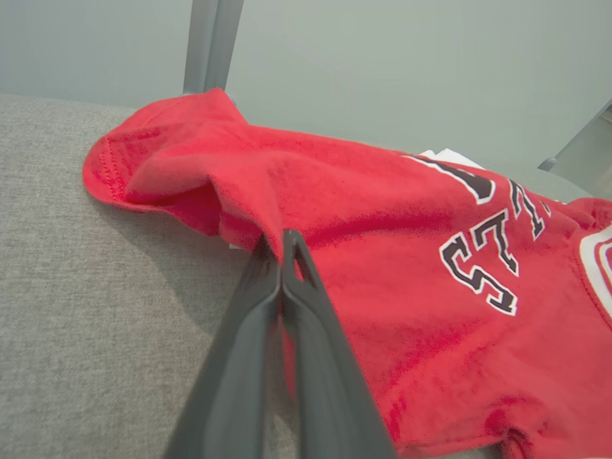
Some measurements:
Question: how far apart the spot at pixel (71, 366) and the metal post @ (212, 36)
(in millimeters) Format: JSON
Answer: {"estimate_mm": 500}

Question: need distance the spot at pixel (187, 183) to the spot at pixel (130, 69)
(in millimeters) Format: JSON
Answer: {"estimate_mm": 448}

Question: depth of the spot at pixel (130, 69)
(in millimeters) Format: JSON
Answer: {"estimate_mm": 453}

Question: How far does the camera sit from the spot at pixel (378, 371)? (in millimeters) Format: JSON
Answer: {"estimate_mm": 132}

Question: Which is nearer to the camera, would you say: the metal post @ (212, 36) or the spot at pixel (71, 366)? Format: JSON
Answer: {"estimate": "spot at pixel (71, 366)"}

Question: How much further from the lens than the spot at pixel (303, 11) is the spot at pixel (291, 90)? (in millimeters) Format: JSON
Answer: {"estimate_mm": 90}

Question: Let me know the depth of the spot at pixel (79, 60). (in millimeters) Format: JSON
Answer: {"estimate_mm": 418}

Question: I want to know how far the spot at pixel (79, 60) is from the spot at pixel (303, 11). (in millimeters) Format: JSON
Answer: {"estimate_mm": 332}

